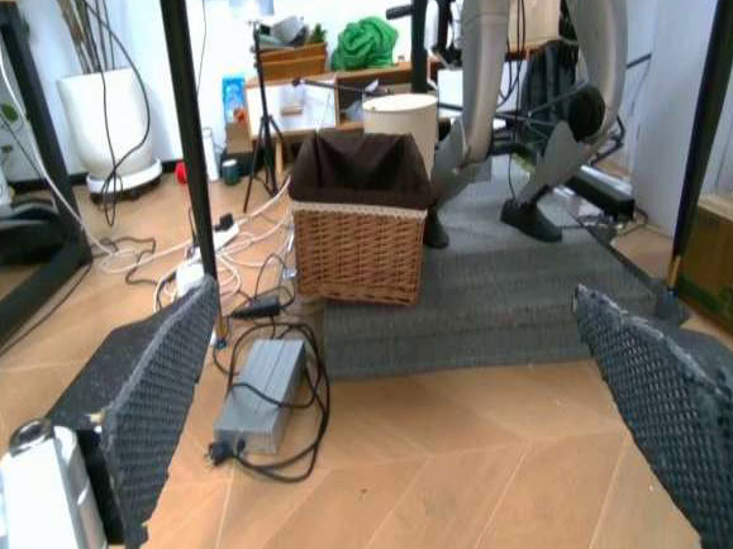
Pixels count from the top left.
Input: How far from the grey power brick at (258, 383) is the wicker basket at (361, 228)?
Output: ~0.35 meters.
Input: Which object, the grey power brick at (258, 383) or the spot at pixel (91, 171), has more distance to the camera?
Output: The spot at pixel (91, 171).
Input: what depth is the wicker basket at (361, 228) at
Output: ~0.92 meters.
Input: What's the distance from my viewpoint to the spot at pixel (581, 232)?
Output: ~1.24 meters.
